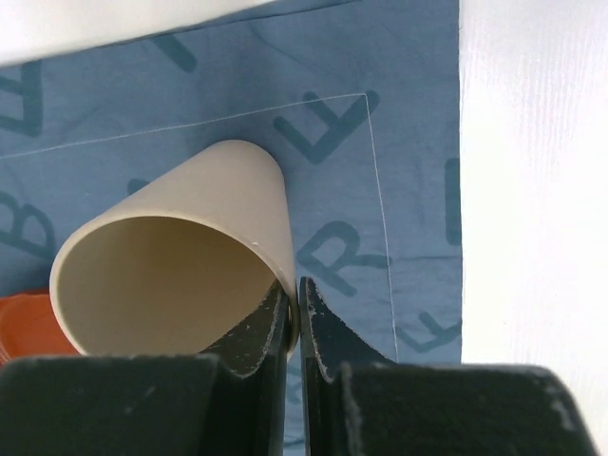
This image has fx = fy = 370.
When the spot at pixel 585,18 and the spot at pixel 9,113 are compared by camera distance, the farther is the spot at pixel 9,113.
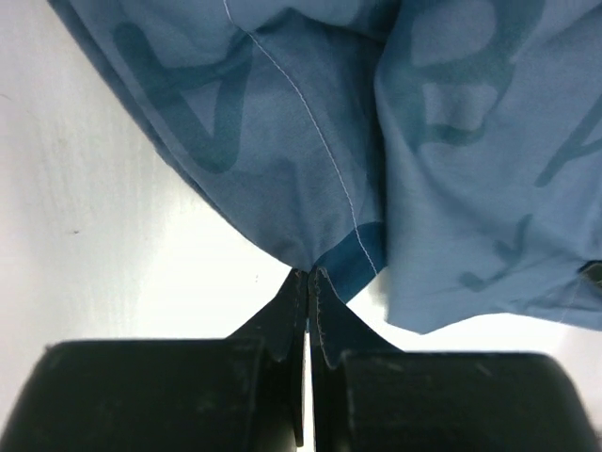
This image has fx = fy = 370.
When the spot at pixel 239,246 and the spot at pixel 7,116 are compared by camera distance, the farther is the spot at pixel 239,246.
